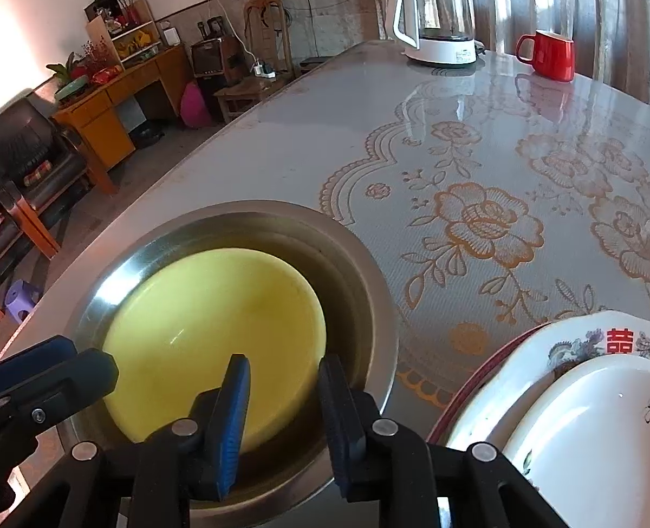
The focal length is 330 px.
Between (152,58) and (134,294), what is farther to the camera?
(152,58)

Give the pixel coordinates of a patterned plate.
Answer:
(616,341)

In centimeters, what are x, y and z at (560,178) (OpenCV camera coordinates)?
(22.7, -8.1, 25.2)

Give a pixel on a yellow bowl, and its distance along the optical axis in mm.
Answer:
[210,320], 182 mm

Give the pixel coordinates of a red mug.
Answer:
(551,52)

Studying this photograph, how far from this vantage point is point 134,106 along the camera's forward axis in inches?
93.47

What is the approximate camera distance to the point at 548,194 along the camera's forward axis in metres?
0.240

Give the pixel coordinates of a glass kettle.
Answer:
(440, 25)

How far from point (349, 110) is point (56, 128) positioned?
102.83 inches

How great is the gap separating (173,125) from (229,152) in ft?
9.116

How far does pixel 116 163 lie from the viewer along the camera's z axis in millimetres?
2134

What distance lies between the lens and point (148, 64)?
6.632 ft

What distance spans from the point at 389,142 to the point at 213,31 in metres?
2.468

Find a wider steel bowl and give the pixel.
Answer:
(362,276)

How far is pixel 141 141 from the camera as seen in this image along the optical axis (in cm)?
238.9

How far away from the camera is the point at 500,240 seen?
0.704 ft

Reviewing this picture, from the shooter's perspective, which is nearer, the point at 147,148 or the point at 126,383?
the point at 126,383

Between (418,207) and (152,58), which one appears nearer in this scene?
(418,207)

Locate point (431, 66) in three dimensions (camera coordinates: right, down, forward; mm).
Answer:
(194, -337, 481)

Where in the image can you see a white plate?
[605, 439]

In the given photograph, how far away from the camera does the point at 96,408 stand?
0.402 ft

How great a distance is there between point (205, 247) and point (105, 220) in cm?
214.0

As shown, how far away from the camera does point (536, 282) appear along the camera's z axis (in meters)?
0.187
